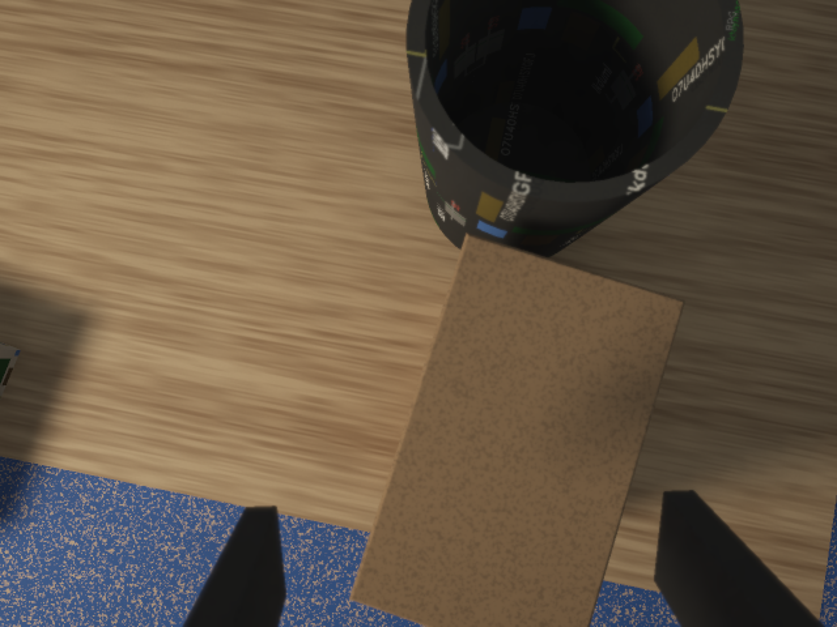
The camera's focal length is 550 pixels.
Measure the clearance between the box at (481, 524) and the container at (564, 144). around 10 mm
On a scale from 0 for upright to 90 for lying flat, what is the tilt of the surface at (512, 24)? around 1 degree
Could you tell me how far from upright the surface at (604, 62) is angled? around 1 degree
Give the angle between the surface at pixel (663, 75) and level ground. around 89 degrees
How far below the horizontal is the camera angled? around 86 degrees
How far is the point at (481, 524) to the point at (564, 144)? around 166 mm
